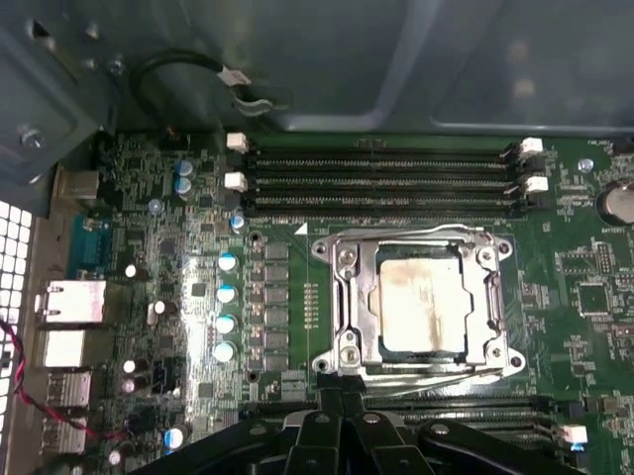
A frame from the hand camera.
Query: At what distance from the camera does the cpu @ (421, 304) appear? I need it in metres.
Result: 0.187
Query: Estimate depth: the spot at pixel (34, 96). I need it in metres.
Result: 0.124
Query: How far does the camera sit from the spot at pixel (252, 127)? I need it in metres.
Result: 0.206
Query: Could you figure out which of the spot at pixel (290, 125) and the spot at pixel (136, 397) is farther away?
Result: spot at pixel (290, 125)
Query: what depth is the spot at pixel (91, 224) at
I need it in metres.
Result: 0.190
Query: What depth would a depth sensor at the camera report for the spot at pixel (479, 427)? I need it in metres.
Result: 0.182
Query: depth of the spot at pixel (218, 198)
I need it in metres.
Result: 0.200
